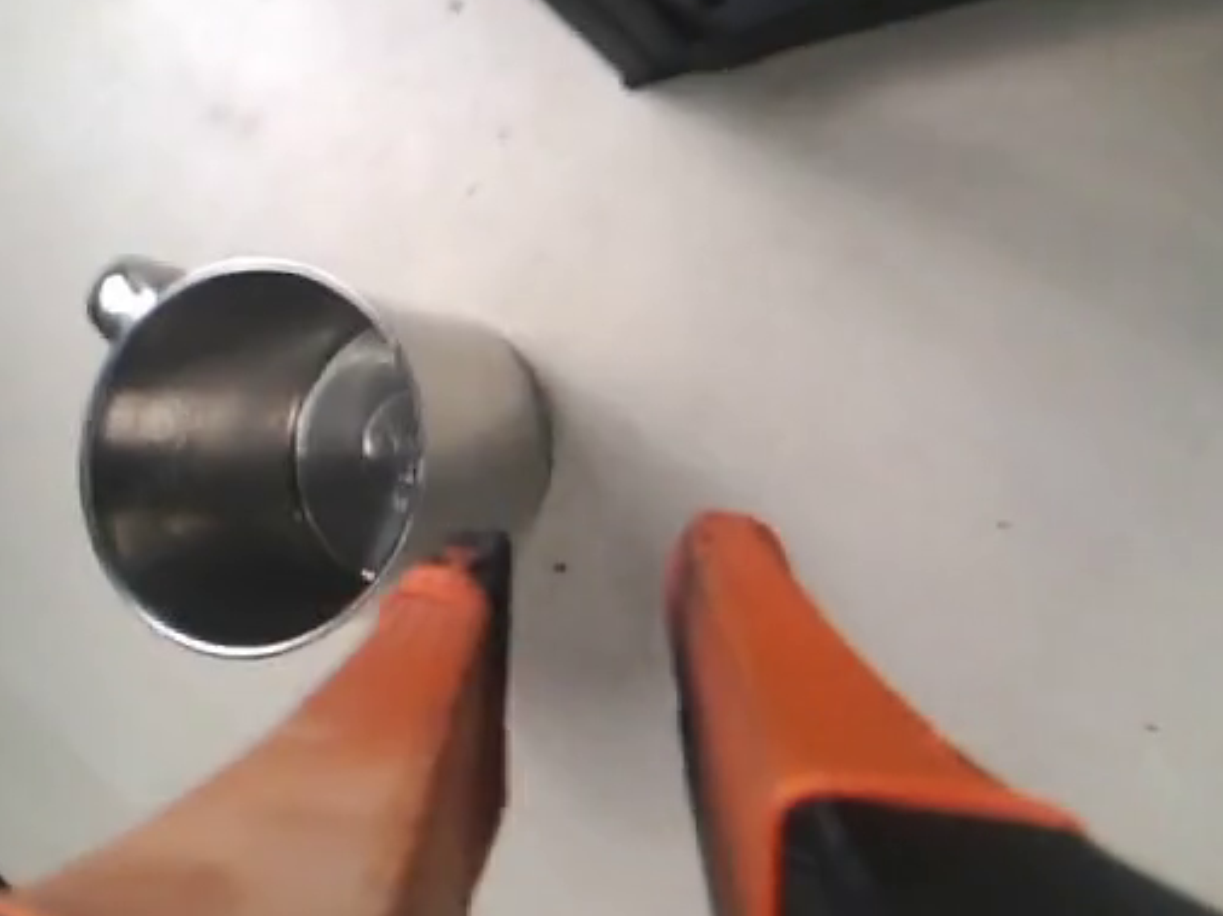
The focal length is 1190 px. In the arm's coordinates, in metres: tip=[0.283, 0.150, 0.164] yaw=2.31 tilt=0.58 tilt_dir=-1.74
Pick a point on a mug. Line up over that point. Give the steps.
Mug: pixel (286, 448)
Where the gripper would land: (865, 495)
Error right in the picture: about -0.150 m
Error up in the picture: about 0.007 m
Picture right, in the arm's axes = (cos(yaw), sin(yaw)) = (cos(2.31), sin(2.31)) = (-0.674, 0.739)
Picture up, in the arm's axes = (-sin(yaw), cos(yaw)) = (-0.739, -0.674)
Move = error right * picture right + error up * picture up = -0.150 * (-0.674, 0.739) + 0.007 * (-0.739, -0.674) = (0.096, -0.116) m
New position = tip + move = (0.283, 0.150) + (0.096, -0.116) = (0.379, 0.034) m
Length of the move = sqrt(0.096^2 + (-0.116)^2) = 0.151 m
Already lined up (within 0.02 m)? 0.151 >= 0.02, so no
